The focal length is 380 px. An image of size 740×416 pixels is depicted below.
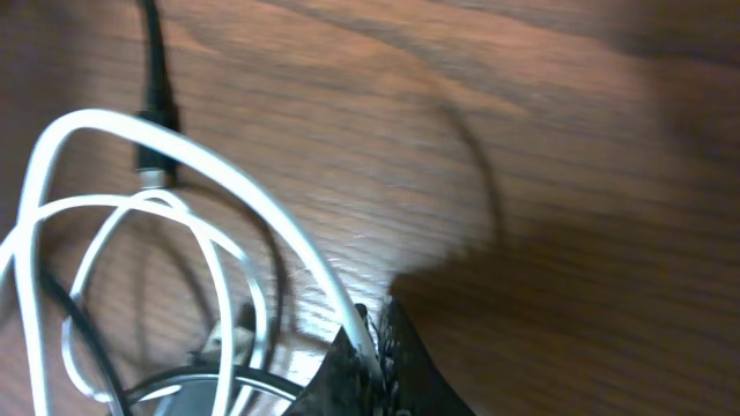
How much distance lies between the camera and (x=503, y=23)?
10.0 centimetres

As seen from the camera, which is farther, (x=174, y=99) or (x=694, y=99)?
(x=174, y=99)

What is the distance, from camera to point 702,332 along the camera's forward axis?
0.270ft

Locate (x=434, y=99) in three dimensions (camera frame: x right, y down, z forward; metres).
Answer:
(0.019, -0.030, 0.104)

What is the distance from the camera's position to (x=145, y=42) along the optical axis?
0.455 ft

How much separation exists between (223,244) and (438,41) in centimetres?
8.9

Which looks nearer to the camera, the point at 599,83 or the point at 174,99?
the point at 599,83

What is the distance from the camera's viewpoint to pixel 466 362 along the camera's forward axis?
97 millimetres

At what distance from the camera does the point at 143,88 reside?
0.137 meters

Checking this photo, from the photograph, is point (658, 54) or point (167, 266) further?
point (167, 266)

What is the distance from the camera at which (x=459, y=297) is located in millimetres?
99

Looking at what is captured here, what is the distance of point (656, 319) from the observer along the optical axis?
0.085m

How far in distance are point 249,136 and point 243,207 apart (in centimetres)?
2.3

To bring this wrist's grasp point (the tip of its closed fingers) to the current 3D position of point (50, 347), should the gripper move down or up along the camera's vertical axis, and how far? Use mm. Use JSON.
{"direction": "down", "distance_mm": 19}

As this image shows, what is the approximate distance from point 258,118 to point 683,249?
0.119 meters

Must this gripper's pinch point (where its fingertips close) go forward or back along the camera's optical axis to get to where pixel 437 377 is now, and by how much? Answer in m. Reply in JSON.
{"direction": "back", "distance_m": 0.034}

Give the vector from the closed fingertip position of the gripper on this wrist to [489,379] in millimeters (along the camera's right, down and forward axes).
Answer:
(32, 9, 0)

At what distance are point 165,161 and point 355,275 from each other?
0.254 ft

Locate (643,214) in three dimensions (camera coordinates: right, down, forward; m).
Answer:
(0.065, 0.002, 0.087)

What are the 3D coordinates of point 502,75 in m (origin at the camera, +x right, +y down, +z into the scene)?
(0.036, -0.035, 0.099)

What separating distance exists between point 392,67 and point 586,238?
0.069m

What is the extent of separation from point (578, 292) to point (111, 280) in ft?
0.498

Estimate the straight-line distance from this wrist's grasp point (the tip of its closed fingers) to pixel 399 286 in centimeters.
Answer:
1.8

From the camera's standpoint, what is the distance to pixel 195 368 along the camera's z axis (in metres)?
0.119

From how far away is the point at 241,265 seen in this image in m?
0.119
